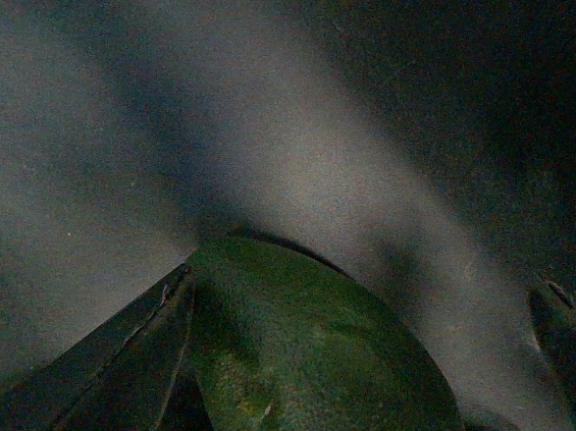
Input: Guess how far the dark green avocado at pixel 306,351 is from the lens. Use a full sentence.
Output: Measured from the camera, the dark green avocado at pixel 306,351 is 8.5 centimeters away.
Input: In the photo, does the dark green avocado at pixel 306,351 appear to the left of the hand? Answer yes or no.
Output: Yes
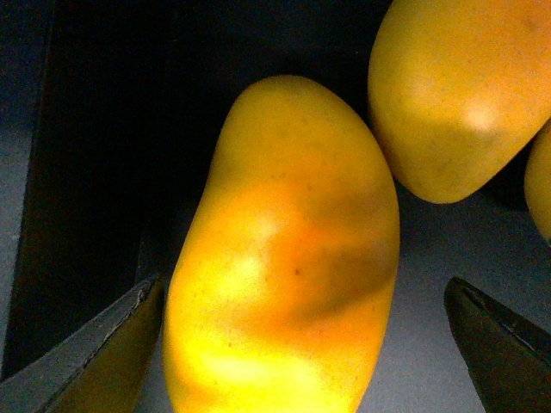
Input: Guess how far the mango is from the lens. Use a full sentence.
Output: Measured from the camera, the mango is 7.7 centimeters away.
